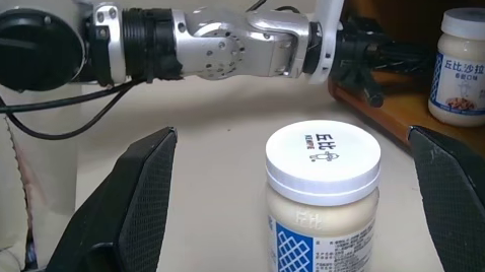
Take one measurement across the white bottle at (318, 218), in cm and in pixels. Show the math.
Physical size ~ 5.1 cm
Edge pixels: (269, 218), (373, 218)
Apparent size = 373 - 269 = 104 px
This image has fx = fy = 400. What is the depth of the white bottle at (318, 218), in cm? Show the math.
Depth = focal length * physical size / apparent size = 400 * 5.1 / 104 = 19.6 cm
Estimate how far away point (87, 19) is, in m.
0.291
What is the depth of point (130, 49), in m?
0.303
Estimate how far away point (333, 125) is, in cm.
21.6
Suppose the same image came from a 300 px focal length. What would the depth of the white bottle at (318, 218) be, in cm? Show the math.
Depth = focal length * physical size / apparent size = 300 * 5.1 / 104 = 14.7 cm
